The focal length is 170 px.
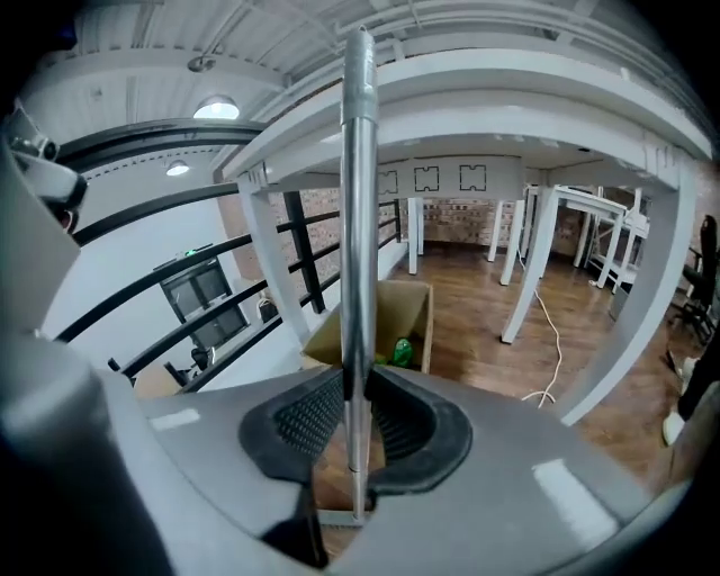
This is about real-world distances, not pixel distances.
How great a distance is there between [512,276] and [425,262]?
72.8cm

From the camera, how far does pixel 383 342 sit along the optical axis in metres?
0.753

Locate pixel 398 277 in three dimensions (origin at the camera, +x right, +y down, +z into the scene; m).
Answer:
(0.298, -0.070, 1.293)

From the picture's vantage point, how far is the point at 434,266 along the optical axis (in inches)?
54.26

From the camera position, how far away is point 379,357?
622 mm

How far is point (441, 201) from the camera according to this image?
1559mm

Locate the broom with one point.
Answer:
(358, 226)

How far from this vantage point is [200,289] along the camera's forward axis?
4.186m

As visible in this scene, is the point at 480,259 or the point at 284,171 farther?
the point at 480,259

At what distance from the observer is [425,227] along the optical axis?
1773 millimetres

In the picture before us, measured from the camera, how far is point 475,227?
4.947ft

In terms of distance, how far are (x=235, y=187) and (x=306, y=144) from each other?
1.312ft

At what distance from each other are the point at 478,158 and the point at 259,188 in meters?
0.499

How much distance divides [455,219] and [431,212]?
262 millimetres

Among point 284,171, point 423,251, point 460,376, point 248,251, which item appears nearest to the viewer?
point 284,171

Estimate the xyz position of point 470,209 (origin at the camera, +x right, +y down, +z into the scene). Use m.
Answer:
(1.109, -0.769, 1.452)

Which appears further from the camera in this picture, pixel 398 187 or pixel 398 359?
pixel 398 359

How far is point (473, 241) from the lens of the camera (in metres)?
1.582
